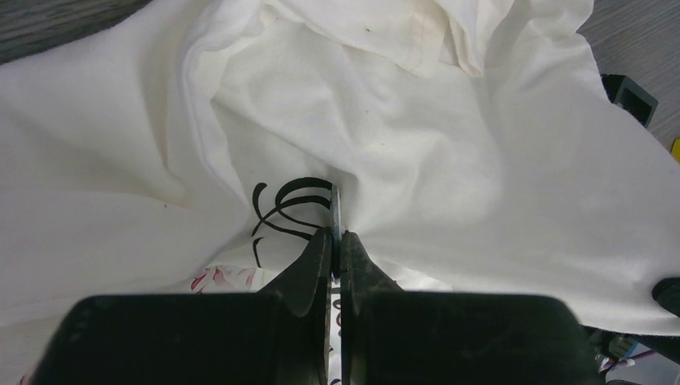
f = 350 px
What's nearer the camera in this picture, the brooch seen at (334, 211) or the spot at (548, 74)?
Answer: The brooch seen at (334, 211), it seems.
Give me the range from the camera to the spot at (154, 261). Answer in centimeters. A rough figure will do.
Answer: It's 10 cm away.
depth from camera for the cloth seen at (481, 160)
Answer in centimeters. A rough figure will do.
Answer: It's about 17 cm away.
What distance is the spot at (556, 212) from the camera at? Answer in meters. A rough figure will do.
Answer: Roughly 0.15 m.
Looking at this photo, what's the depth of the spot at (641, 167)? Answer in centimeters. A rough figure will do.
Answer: Approximately 15 cm.
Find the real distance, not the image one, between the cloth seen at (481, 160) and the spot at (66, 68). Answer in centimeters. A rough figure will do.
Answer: approx 16 cm
